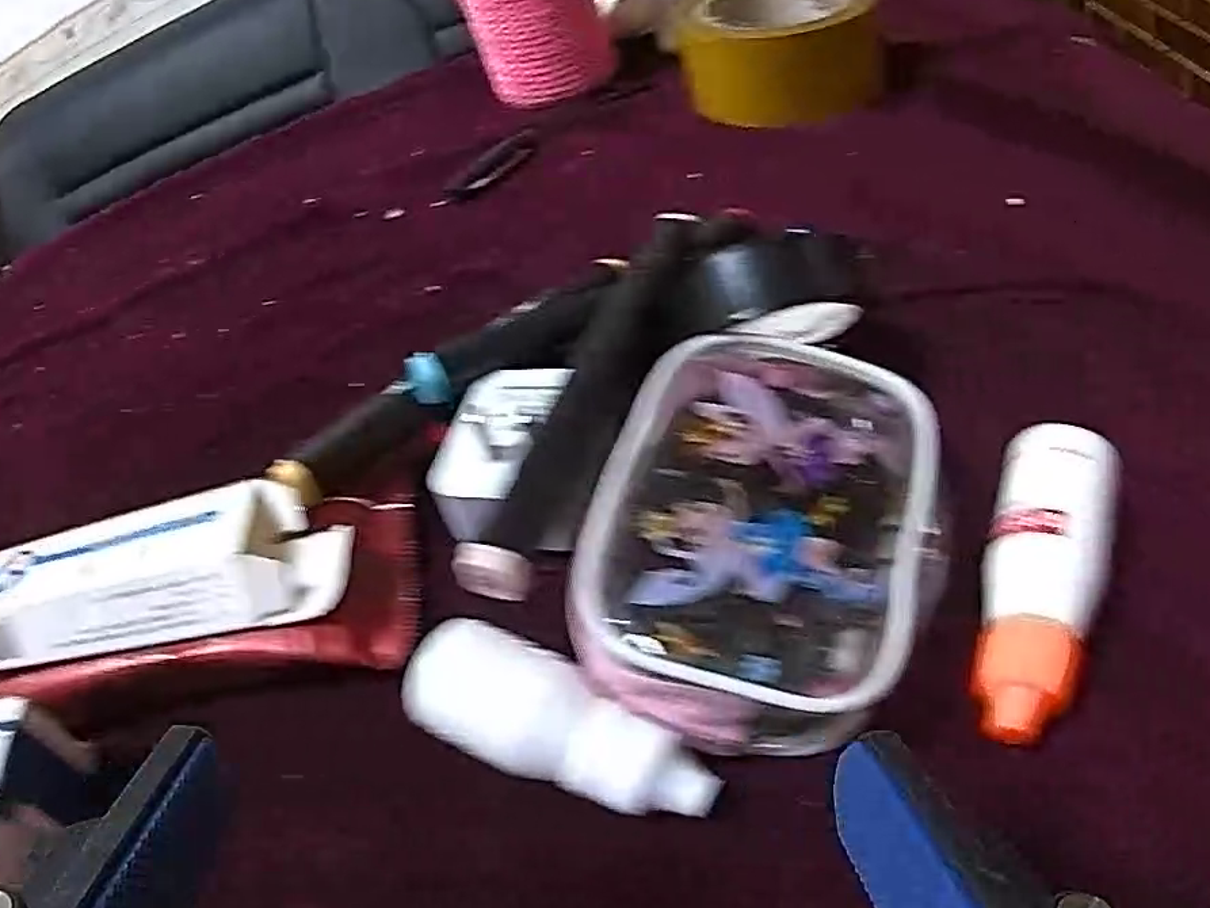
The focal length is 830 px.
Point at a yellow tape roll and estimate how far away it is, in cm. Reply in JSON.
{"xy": [782, 46], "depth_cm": 32.8}
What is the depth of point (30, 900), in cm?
7.3
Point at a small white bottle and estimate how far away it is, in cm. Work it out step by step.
Location: (545, 717)
Opposite edges: (538, 779), (587, 680)
Apparent size = sqrt((587 - 538)**2 + (779 - 680)**2) = 110 px
Physical size ~ 2.3 cm
Distance from the camera = focal length * physical size / apparent size = 830 * 2.3 / 110 = 17.4 cm
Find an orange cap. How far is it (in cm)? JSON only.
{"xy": [1030, 660], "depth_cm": 13.8}
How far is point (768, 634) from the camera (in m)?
0.151
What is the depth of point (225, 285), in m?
0.422
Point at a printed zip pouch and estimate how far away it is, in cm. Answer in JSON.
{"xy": [755, 521], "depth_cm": 16.8}
